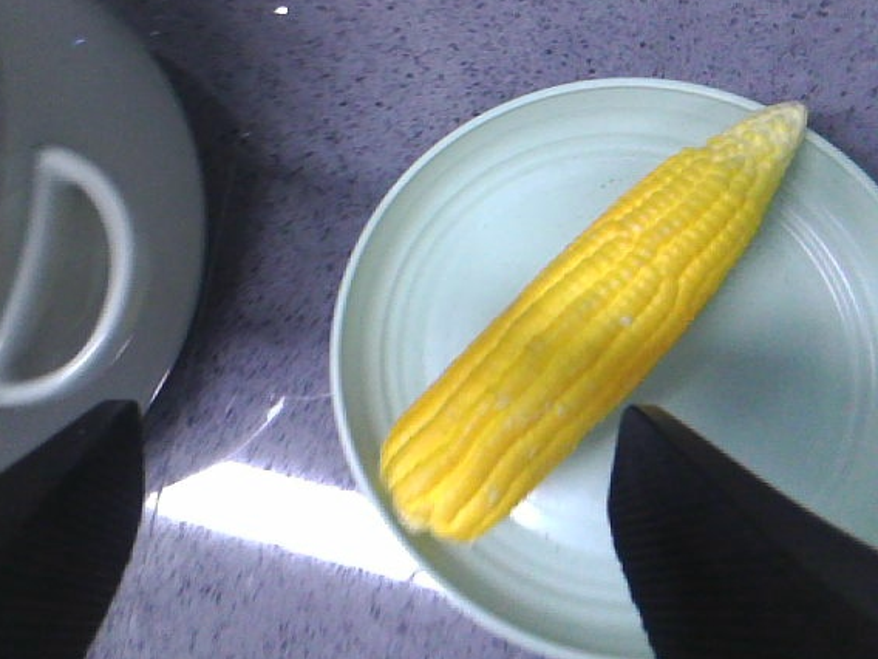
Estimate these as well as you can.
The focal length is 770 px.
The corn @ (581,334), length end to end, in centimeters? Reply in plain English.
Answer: Estimated 18 centimetres.
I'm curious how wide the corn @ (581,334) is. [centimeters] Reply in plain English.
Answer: It's about 4 centimetres across.
